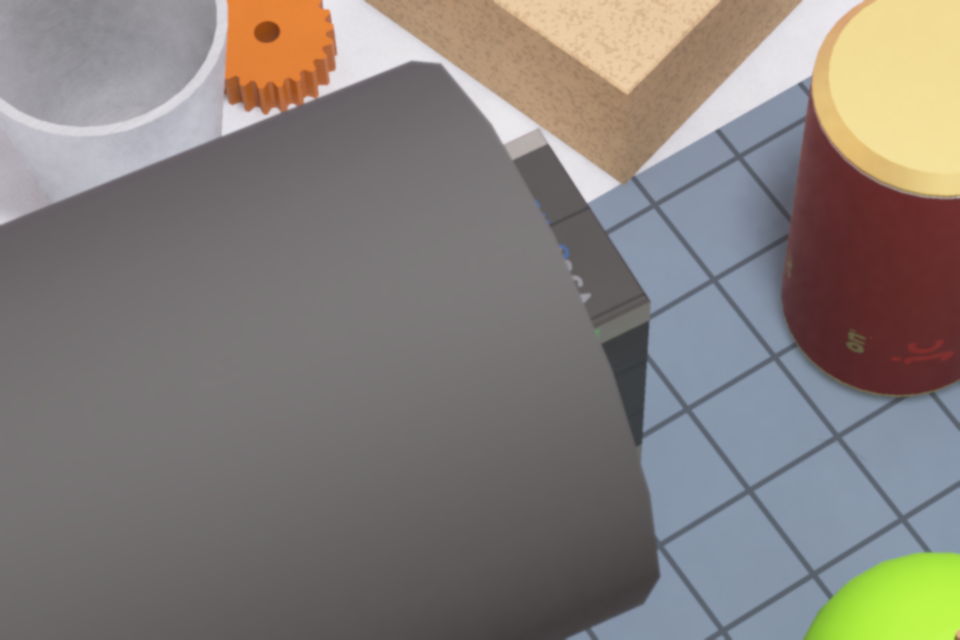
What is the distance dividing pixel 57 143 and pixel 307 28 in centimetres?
11.9

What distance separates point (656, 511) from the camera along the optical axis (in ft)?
2.608

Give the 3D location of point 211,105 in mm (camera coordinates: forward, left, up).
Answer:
(790, 77, 61)

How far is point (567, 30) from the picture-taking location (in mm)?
812

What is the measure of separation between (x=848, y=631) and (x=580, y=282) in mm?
115

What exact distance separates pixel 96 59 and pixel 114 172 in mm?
68

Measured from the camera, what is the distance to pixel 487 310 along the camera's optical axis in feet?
1.297

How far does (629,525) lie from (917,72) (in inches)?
13.26

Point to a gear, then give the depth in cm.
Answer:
[277,52], 85.6 cm

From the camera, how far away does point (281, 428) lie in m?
0.389

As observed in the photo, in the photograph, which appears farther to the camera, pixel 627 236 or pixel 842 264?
pixel 627 236

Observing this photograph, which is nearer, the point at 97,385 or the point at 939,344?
the point at 97,385

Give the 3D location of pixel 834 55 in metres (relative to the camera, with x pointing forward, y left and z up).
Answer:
(0.722, -0.093, 0.069)

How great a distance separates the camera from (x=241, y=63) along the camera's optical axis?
2.804 feet

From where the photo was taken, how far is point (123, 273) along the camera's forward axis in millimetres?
397

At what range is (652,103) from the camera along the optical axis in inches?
32.40

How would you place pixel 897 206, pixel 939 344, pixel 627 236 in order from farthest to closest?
pixel 627 236 → pixel 939 344 → pixel 897 206

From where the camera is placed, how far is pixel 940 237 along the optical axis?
2.377 ft
